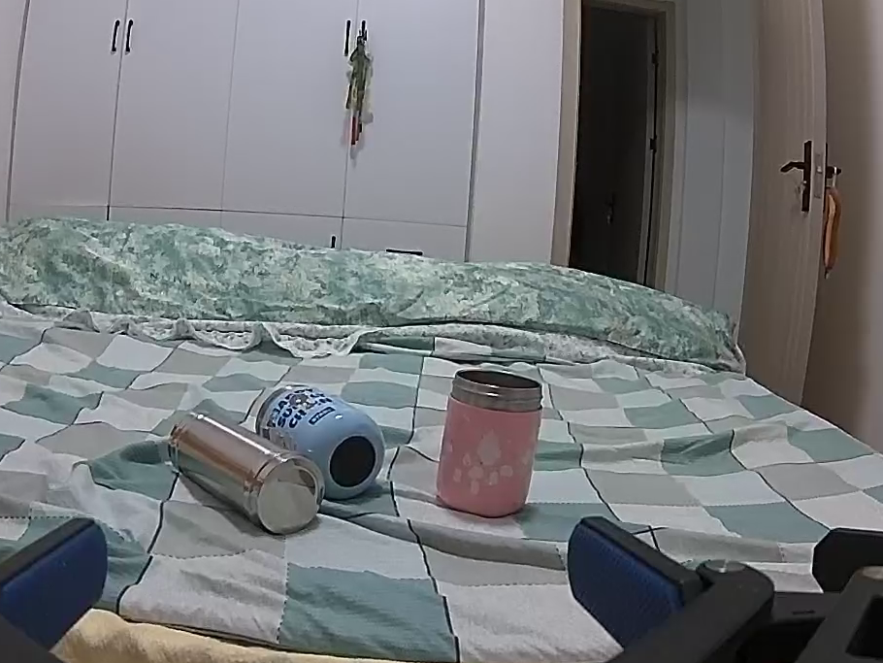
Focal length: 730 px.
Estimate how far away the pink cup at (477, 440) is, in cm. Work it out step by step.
True size: about 7.9 cm
Edge pixels: (443, 435), (535, 450)
Apparent size = sqrt((535 - 443)^2 + (450 - 435)^2) = 93 px
Depth = focal length * true size / apparent size = 730 * 7.9 / 93 = 62.0 cm
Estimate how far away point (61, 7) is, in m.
2.396
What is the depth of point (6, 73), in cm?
235.4
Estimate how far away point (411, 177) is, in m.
2.418
